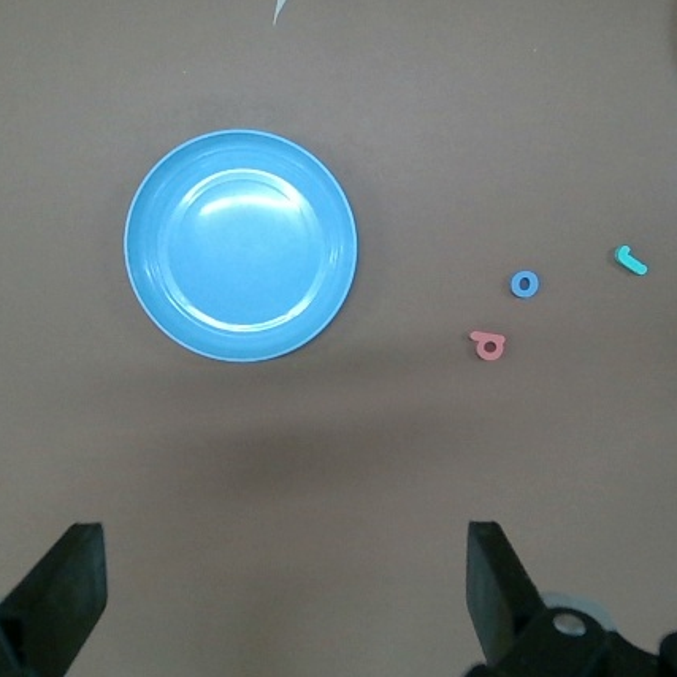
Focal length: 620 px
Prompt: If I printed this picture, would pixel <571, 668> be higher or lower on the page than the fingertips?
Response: Lower.

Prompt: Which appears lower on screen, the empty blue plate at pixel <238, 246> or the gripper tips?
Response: The gripper tips.

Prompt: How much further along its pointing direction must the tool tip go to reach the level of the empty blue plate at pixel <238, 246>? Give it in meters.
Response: 0.385 meters.

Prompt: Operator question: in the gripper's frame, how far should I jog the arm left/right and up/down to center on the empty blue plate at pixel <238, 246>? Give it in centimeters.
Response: 6.8 centimeters to the left / 7.9 centimeters up.

